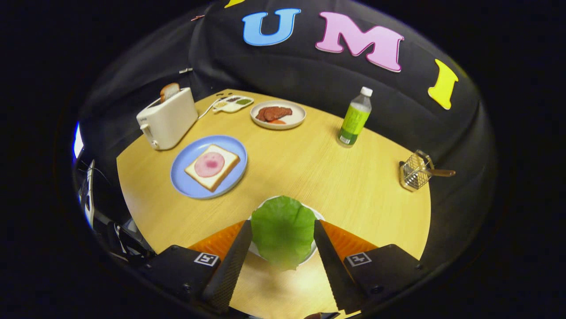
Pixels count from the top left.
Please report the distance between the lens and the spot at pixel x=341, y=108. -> 23.6 inches
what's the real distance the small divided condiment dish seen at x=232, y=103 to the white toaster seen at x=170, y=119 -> 12.5 inches
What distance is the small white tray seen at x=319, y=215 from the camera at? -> 10.3 inches
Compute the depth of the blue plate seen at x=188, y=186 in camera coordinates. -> 11.2 inches
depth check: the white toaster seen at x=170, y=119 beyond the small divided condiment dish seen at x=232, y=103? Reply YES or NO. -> NO
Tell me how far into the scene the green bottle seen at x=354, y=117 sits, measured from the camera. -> 13.6 inches
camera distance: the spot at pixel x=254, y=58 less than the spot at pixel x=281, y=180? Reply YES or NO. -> NO
